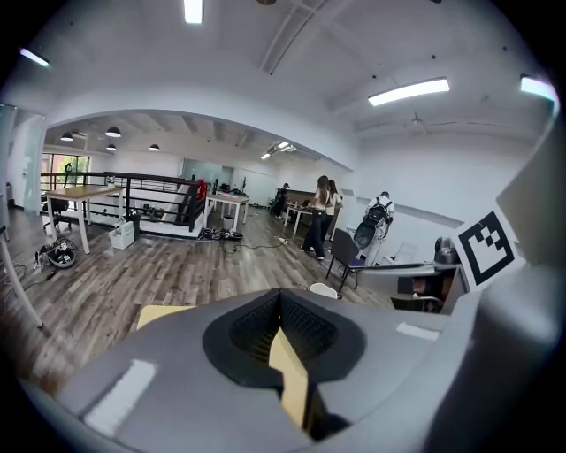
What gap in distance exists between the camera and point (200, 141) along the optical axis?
4.394 meters

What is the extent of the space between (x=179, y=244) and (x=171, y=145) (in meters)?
5.020

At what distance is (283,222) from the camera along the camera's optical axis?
17.713 ft

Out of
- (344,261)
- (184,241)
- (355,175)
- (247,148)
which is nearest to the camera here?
(344,261)

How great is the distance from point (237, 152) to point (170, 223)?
4.228 metres

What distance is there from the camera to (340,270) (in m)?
2.364

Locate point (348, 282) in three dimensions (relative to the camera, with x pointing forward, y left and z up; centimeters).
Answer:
(195.6, -111.1, -95.0)

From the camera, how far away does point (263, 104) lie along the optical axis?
195.5 cm

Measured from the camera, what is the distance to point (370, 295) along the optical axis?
5.543ft

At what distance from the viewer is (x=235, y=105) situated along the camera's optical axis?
5.867 feet

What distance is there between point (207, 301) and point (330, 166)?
499.2 cm

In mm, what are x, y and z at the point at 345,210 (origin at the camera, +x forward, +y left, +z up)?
(3686, -1883, 435)

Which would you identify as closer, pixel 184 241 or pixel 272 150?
pixel 184 241

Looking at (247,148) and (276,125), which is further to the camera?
(247,148)

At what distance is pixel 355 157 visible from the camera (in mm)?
3131

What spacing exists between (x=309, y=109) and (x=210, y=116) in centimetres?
198.6

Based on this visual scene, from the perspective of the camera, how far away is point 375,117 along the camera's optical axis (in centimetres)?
215.5

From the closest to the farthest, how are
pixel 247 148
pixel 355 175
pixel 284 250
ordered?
pixel 284 250 → pixel 355 175 → pixel 247 148

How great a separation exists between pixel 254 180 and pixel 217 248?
4255 millimetres

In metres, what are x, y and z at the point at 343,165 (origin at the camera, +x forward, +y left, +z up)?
(3.052, -1.587, 1.527)

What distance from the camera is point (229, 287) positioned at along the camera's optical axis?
1.310 metres

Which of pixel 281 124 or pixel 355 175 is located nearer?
pixel 281 124

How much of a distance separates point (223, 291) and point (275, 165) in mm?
5589
